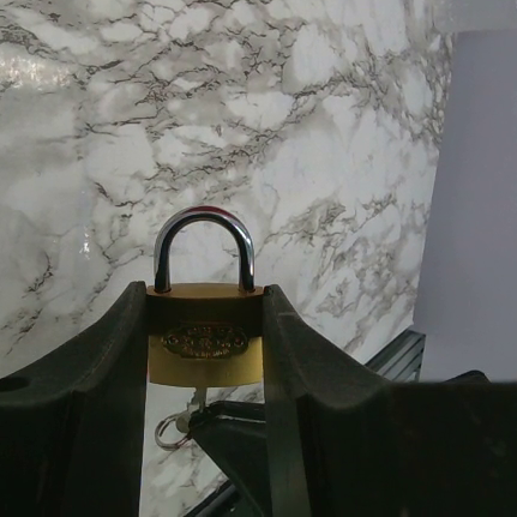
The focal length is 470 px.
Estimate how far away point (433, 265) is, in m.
0.73
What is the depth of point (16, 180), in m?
0.19
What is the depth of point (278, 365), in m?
0.09
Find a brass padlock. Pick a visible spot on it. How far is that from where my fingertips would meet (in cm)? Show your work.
Where the fingertips would meet: pixel (208, 294), depth ≈ 14.9 cm
Brass padlock: pixel (205, 325), depth ≈ 14.4 cm
Ahead = object depth - fingertip depth = 14.4 - 14.9 = -0.5 cm
Right of the fingertips ≈ -0.1 cm
Down from the fingertips ≈ 0.9 cm
Total distance = √(ahead² + right² + down²) = √((-0.5)² + (-0.1)² + 0.9²) = 1.0 cm
